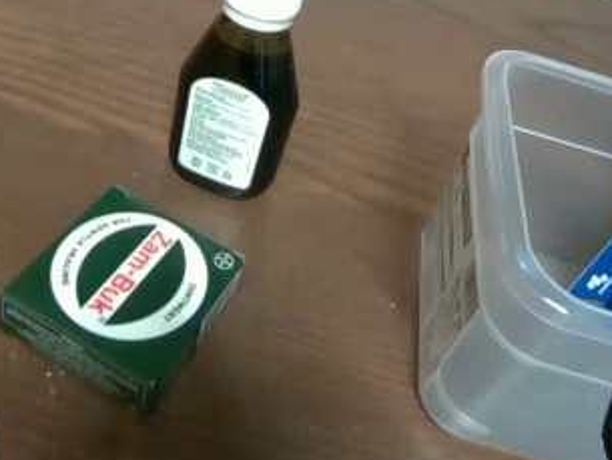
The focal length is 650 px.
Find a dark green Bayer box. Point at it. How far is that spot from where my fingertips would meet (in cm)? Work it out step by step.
Where the fingertips would meet: pixel (276, 409), depth ≈ 9.5 cm
Dark green Bayer box: pixel (113, 304), depth ≈ 22.9 cm
Forward = object depth - fingertip depth = 22.9 - 9.5 = 13.4 cm
Right of the fingertips ≈ -5.9 cm
Down from the fingertips ≈ 1.0 cm
Total distance = √(forward² + right² + down²) = √(13.4² + (-5.9)² + 1.0²) = 14.7 cm
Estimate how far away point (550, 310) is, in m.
0.185
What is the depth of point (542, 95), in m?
0.251
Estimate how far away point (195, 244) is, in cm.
25.3
